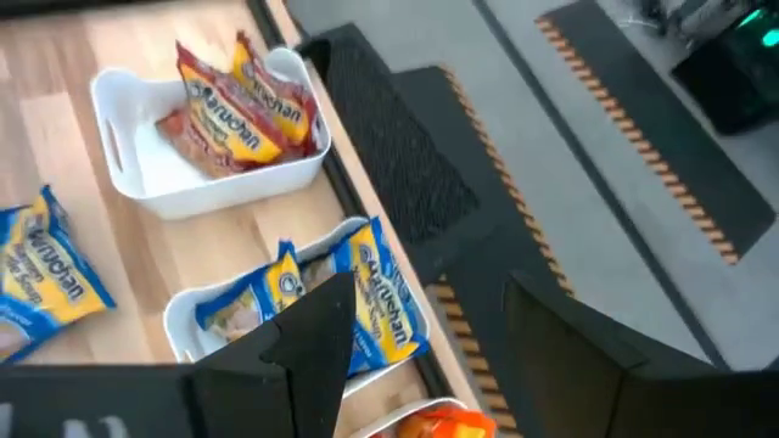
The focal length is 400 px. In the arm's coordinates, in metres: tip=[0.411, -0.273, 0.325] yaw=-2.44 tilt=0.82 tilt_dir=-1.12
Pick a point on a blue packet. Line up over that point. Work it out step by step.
Blue packet: at (52, 291)
Where the gripper would land: (323, 368)
Gap right in the picture ≈ -0.236 m
Gap up in the picture ≈ 0.053 m
Picture right, in the arm's axes = (cos(yaw), sin(yaw)) = (cos(-2.44), sin(-2.44)) = (-0.764, -0.645)
Picture up, in the arm's axes = (-sin(yaw), cos(yaw)) = (0.645, -0.764)
Move = gap right × picture right + gap up × picture up = -0.236 × (-0.764, -0.645) + 0.053 × (0.645, -0.764) = (0.214, 0.112) m
Target = tip + move = (0.411, -0.273) + (0.214, 0.112) = (0.625, -0.161) m
Length of the move = √(0.214² + 0.112²) = 0.242 m
Already lined up (within 0.02 m)? 0.242 ≥ 0.02, so no
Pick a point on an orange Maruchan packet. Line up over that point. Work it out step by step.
Orange Maruchan packet: at (282, 95)
Where the gripper would land: (323, 368)
Gap right in the picture ≈ -0.068 m
Gap up in the picture ≈ 0.241 m
Picture right, in the arm's axes = (cos(yaw), sin(yaw)) = (cos(-2.44), sin(-2.44)) = (-0.764, -0.645)
Picture up, in the arm's axes = (-sin(yaw), cos(yaw)) = (0.645, -0.764)
Move = gap right × picture right + gap up × picture up = -0.068 × (-0.764, -0.645) + 0.241 × (0.645, -0.764) = (0.207, -0.140) m
Target = tip + move = (0.411, -0.273) + (0.207, -0.140) = (0.618, -0.413) m
Length of the move = √(0.207² + (-0.140)²) = 0.250 m
Already lined up (within 0.02 m)? 0.250 ≥ 0.02, so no
